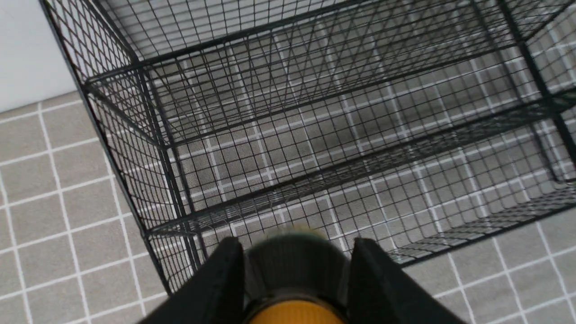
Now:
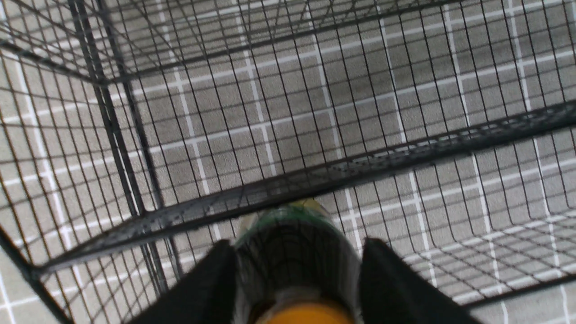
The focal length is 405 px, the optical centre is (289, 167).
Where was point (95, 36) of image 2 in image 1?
[158, 118]
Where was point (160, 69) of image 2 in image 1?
[200, 137]
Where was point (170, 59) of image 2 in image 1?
[206, 130]
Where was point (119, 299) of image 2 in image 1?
hidden
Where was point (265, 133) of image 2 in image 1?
[269, 173]
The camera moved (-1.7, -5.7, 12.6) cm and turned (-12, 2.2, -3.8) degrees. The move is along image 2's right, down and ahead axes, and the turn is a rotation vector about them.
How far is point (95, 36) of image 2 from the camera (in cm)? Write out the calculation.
Match in image 1: (158, 118)
Lens distortion: small
Corrected for the turn = (158, 118) rotated by (12, -2.2, 3.8) degrees = (140, 17)
Disparity in x = 140 − 95 = 45 px
Pixels from centre = 140 − 289 = -149 px
Depth = (focal length × move right − pixels from centre × move ahead) ÷ disparity = (405 × (-1.7) − (-149) × 12.6) ÷ 45 = (-688.5 − (-1877.4)) ÷ 45 = 1188.9 ÷ 45 = 26.4 cm
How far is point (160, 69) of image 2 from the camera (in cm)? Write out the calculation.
Match in image 1: (200, 137)
Lens distortion: small
Corrected for the turn = (200, 137) rotated by (12, -2.2, 3.8) degrees = (185, 42)
Disparity in y = 42 − 69 = -27 px
Pixels from centre = 42 − 167 = -125 px
Depth = (focal length × move down − pixels from centre × move ahead) ÷ disparity = (405 × (-5.7) − (-125) × 12.6) ÷ (-27) = (-2308.5 − (-1575)) ÷ (-27) = -733.5 ÷ (-27) = 27.2 cm
